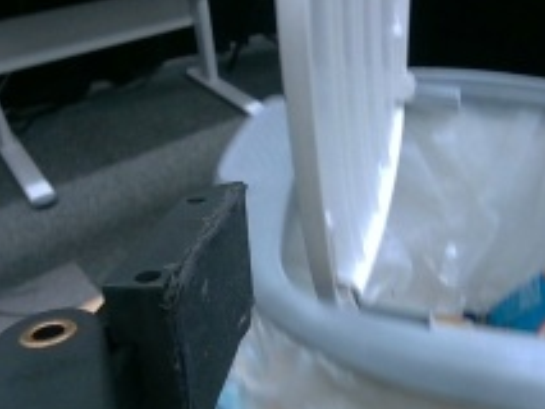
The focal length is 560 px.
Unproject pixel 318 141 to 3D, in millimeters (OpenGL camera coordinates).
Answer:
(12, 16, -141)

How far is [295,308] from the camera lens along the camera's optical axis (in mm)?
156

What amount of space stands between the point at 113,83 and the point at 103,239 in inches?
36.78

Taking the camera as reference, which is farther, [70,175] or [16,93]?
[16,93]

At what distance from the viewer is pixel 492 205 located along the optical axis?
29.7cm

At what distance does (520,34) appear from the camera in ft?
3.751

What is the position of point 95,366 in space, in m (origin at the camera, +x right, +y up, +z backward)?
(-0.020, -0.019, -0.067)

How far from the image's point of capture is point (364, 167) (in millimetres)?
189

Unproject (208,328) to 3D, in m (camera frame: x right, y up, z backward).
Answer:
(-0.009, -0.018, -0.084)

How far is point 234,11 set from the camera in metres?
2.432

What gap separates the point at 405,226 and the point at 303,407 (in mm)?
167

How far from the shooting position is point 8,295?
144.0 centimetres

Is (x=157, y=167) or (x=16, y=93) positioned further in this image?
(x=16, y=93)

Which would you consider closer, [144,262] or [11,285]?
[144,262]

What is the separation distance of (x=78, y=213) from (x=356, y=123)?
5.283 ft

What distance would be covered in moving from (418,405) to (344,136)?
7.9 centimetres

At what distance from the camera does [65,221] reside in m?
1.660

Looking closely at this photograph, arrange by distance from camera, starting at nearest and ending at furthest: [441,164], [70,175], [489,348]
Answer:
1. [489,348]
2. [441,164]
3. [70,175]

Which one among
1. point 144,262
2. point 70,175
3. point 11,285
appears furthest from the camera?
point 70,175

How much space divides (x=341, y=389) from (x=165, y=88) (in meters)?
2.265

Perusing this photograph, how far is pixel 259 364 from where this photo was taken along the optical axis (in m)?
0.174

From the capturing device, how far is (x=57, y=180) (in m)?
1.830

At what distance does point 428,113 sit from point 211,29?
2067 mm
